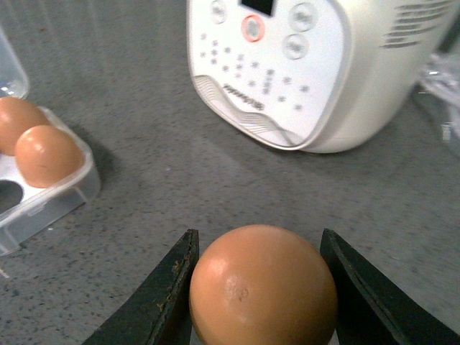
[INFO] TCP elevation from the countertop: 10.8 cm
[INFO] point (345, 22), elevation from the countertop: 13.9 cm
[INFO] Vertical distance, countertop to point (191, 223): 0.0 cm
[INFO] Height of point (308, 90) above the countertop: 8.9 cm
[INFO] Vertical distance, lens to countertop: 19.8 cm
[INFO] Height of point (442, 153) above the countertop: 0.0 cm
